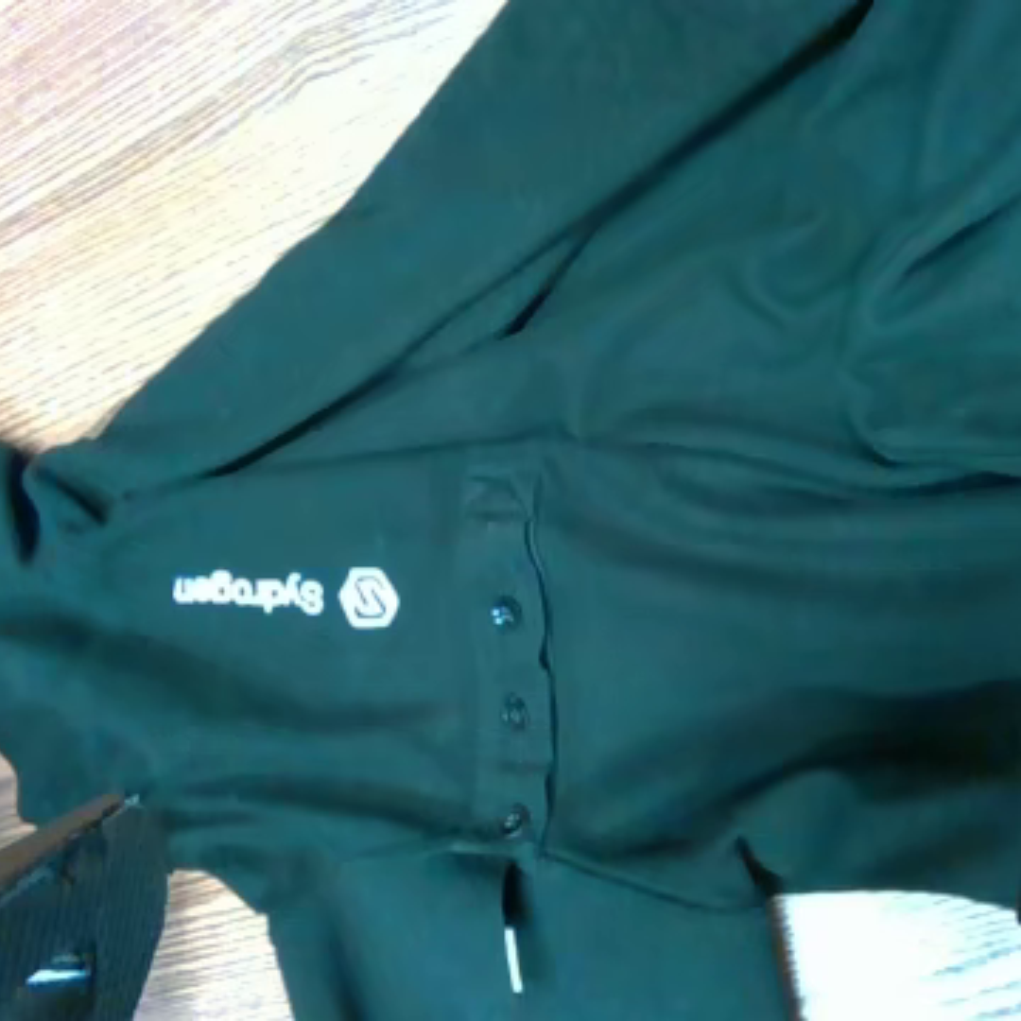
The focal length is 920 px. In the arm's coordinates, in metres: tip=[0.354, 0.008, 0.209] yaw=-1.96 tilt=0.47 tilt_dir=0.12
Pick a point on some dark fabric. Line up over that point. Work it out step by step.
Dark fabric: pixel (838, 599)
Where the gripper would land: (752, 603)
Gap right in the picture: about 0.027 m
Gap up in the picture: about 0.001 m
Picture right, in the arm's axes = (cos(yaw), sin(yaw)) = (cos(-1.96), sin(-1.96)) = (-0.379, -0.925)
Picture up, in the arm's axes = (-sin(yaw), cos(yaw)) = (0.925, -0.379)
Move = gap right * picture right + gap up * picture up = 0.027 * (-0.379, -0.925) + 0.001 * (0.925, -0.379) = (-0.009, -0.025) m
New position = tip + move = (0.354, 0.008) + (-0.009, -0.025) = (0.345, -0.017) m
Distance to move = sqrt((-0.009)^2 + (-0.025)^2) = 0.027 m
Lined up before moving (within 0.02 m)? 0.027 >= 0.02, so no
